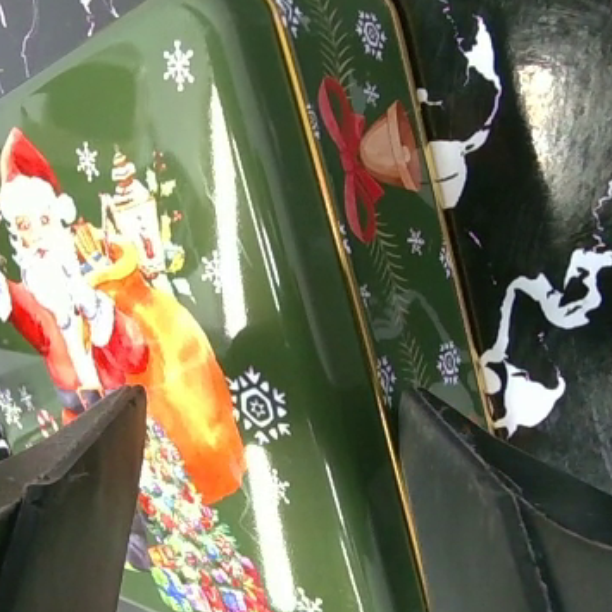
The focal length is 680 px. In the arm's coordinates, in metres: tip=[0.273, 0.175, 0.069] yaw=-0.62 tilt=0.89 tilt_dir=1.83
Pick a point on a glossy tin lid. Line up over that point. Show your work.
Glossy tin lid: pixel (126, 224)
Where the gripper would land: (269, 402)
Gap right in the picture ≈ -0.036 m
Gap up in the picture ≈ 0.036 m
Picture right, in the arm's axes = (cos(yaw), sin(yaw)) = (cos(-0.62), sin(-0.62)) = (0.814, -0.581)
Picture up, in the arm's axes = (-sin(yaw), cos(yaw)) = (0.581, 0.814)
Move = gap right × picture right + gap up × picture up = -0.036 × (0.814, -0.581) + 0.036 × (0.581, 0.814) = (-0.008, 0.050) m
Target = tip + move = (0.273, 0.175) + (-0.008, 0.050) = (0.265, 0.225) m
Length of the move = √((-0.008)² + 0.050²) = 0.051 m
Lined up already (within 0.02 m)? 0.051 ≥ 0.02, so no
